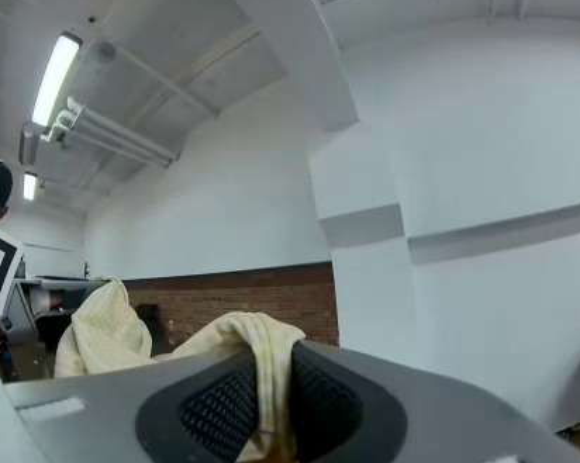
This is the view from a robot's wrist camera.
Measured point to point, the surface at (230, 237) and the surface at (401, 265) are 1.24 metres apart.
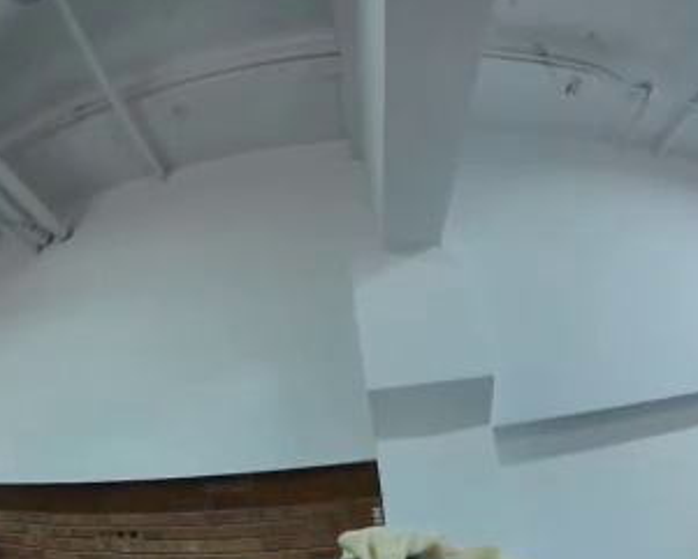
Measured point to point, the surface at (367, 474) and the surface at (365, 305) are 0.64 metres apart.
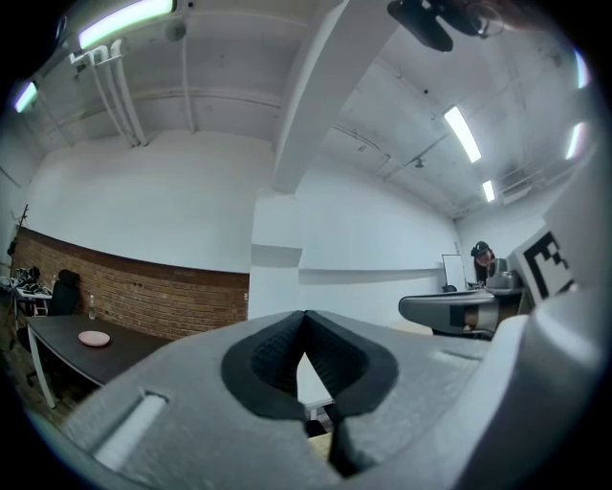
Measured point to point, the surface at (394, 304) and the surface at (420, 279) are 0.92 metres apart.
